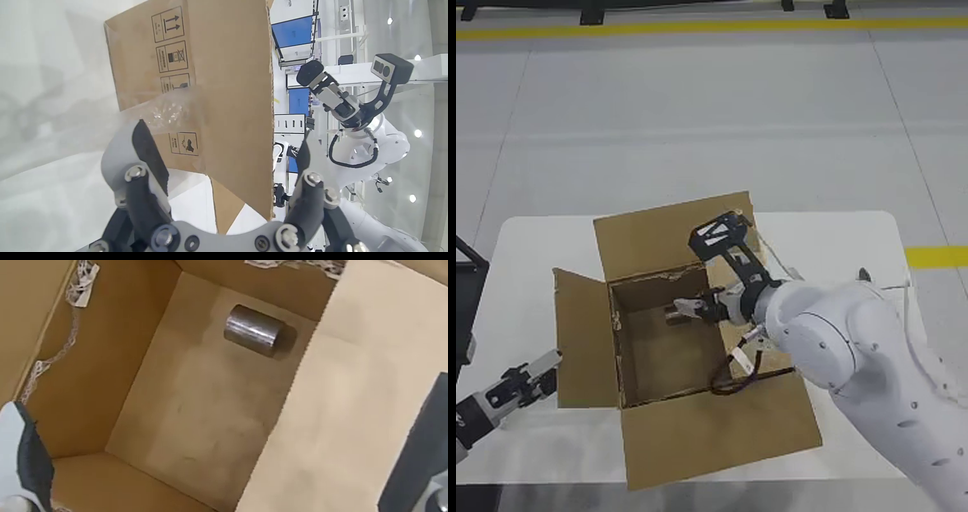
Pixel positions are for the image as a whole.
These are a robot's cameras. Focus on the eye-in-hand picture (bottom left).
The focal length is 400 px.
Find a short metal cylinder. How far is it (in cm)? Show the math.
Location: (259, 334)
Edge pixels: (226, 318), (292, 346)
Span in the image = √((292 − 226)² + (346 − 318)²) = 72 px
Real span ≈ 7.3 cm
Distance = focal length × real span ÷ span in the image = 400 × 7.3 ÷ 72 = 40.6 cm
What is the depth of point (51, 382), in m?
0.329
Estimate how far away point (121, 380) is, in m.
0.419
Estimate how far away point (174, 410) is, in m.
0.425
